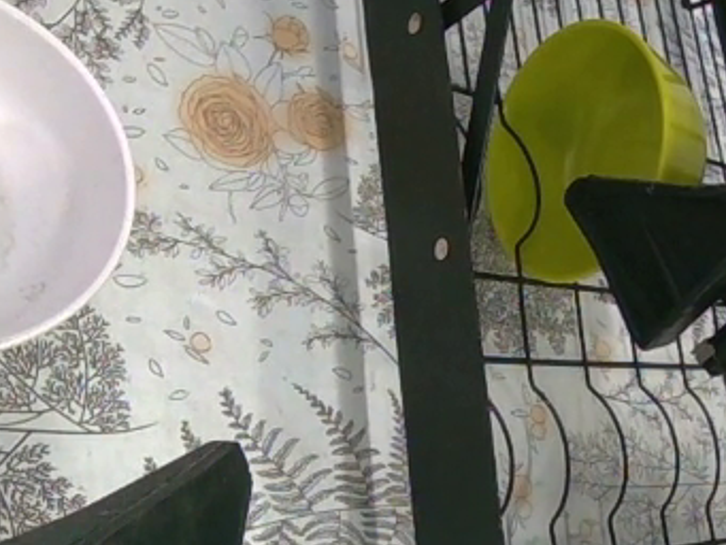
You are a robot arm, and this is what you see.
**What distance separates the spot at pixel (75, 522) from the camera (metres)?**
0.110 m

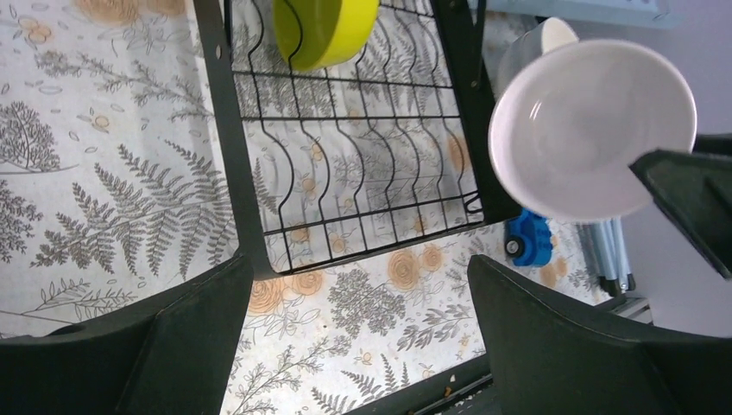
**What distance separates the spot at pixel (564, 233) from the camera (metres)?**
0.562 m

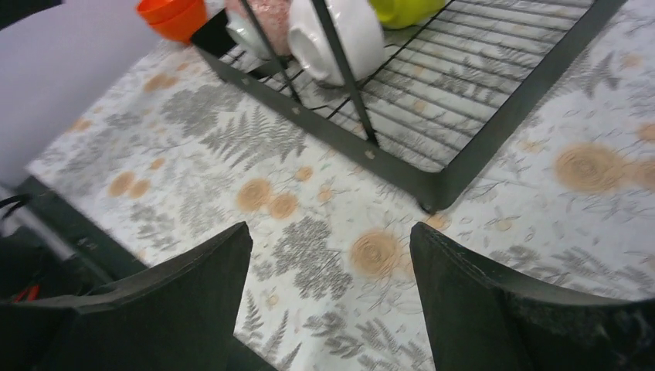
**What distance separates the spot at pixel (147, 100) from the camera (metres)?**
0.534 m

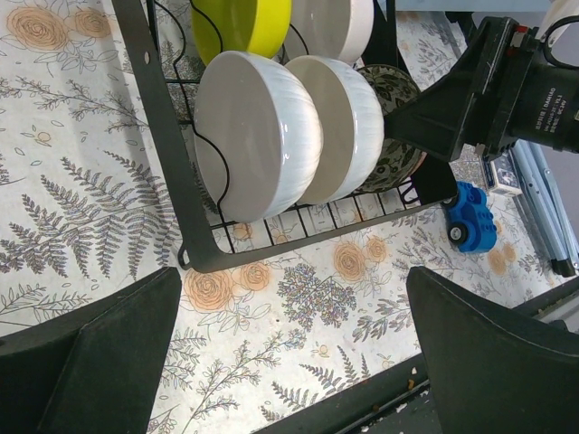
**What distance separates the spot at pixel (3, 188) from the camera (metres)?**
0.258 m

